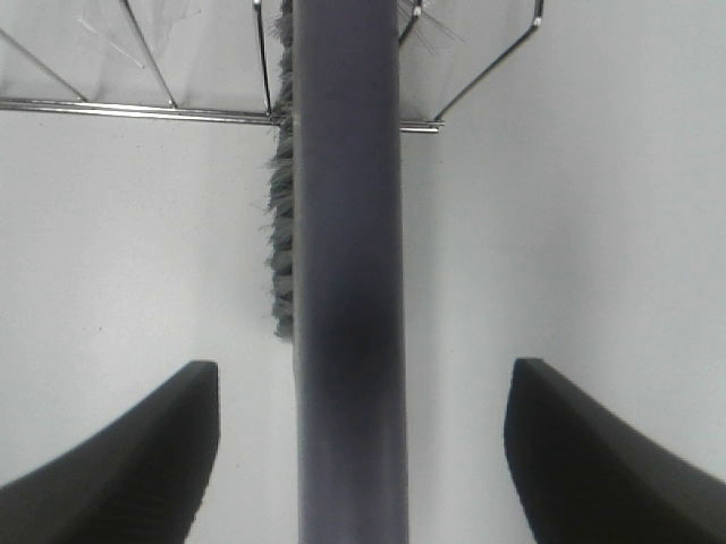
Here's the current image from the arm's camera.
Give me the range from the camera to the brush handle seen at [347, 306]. 146 mm
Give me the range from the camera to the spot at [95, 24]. 241 mm
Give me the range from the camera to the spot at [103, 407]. 250 mm
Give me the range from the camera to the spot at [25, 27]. 238 mm
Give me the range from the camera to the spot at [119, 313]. 249 mm
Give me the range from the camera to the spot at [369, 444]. 146 mm
